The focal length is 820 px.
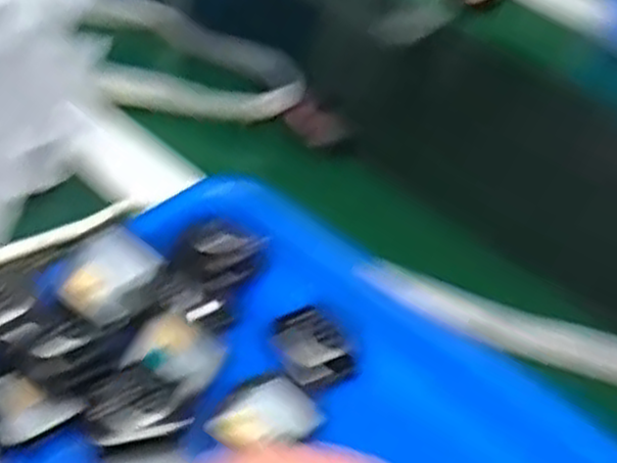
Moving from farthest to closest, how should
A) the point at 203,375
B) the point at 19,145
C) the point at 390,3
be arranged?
the point at 390,3 → the point at 19,145 → the point at 203,375

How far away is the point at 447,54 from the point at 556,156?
19.9 centimetres

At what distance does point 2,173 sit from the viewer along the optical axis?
0.40m

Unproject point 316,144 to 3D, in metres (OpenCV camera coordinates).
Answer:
(0.005, -0.055, 0.517)

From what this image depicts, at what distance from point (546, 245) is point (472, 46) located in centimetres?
28.5

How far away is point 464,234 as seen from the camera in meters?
1.15

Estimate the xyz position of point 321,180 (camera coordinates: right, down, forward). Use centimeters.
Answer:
(1.8, -7.1, 113.9)

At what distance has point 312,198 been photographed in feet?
3.74

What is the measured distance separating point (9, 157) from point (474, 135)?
806 millimetres

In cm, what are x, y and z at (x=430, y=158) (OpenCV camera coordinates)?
(16.7, -10.0, 112.8)

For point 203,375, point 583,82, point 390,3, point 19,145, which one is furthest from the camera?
point 583,82

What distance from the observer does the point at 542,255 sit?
44.09 inches

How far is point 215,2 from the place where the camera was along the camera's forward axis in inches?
39.60

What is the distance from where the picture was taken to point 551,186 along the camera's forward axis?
1.11 m

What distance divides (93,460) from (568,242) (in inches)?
35.20

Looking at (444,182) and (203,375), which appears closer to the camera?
(203,375)

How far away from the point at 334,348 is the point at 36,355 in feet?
0.45

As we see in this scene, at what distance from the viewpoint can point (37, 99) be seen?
0.40 m

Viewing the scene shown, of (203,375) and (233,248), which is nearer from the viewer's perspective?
(203,375)

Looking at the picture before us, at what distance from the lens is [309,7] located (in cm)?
104.6

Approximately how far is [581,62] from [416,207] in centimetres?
28.5

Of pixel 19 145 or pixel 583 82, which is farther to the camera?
pixel 583 82

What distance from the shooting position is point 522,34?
1.07 meters
